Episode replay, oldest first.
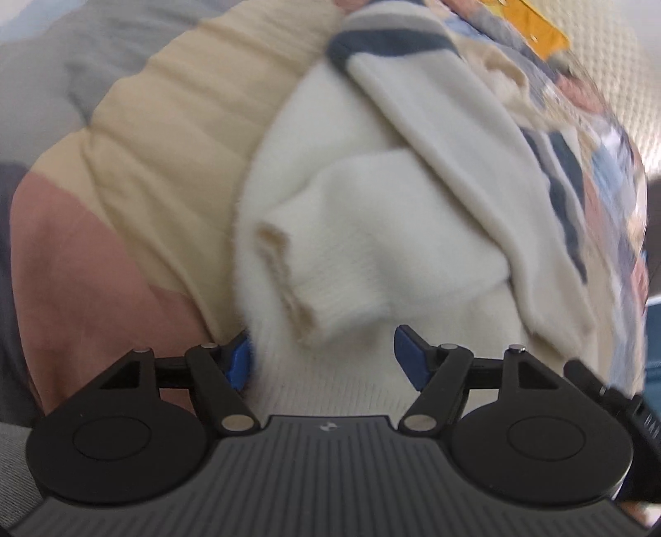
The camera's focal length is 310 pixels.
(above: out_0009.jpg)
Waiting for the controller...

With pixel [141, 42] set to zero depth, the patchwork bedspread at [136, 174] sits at -0.028 m.
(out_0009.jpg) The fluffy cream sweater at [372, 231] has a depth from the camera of 0.167 m.
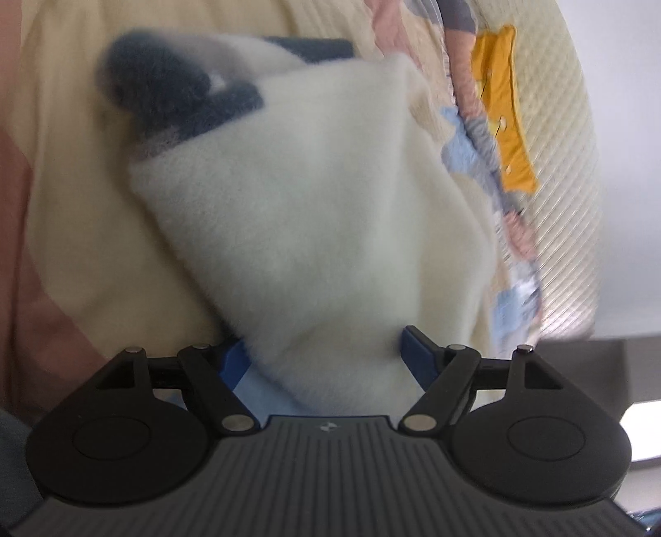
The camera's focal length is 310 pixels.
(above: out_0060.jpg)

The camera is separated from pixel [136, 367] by 0.077 m.
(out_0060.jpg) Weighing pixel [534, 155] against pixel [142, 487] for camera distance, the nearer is pixel [142, 487].
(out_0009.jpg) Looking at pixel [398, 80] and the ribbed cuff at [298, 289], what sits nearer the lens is the ribbed cuff at [298, 289].
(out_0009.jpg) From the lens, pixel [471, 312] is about 0.201 m away.
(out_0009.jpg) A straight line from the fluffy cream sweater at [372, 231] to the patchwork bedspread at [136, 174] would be 0.148 m long.
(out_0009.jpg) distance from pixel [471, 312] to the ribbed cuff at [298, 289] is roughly 0.128 m
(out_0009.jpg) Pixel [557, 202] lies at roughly 0.305 m from the camera.
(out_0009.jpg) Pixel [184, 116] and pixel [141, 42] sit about 0.114 m from each other.
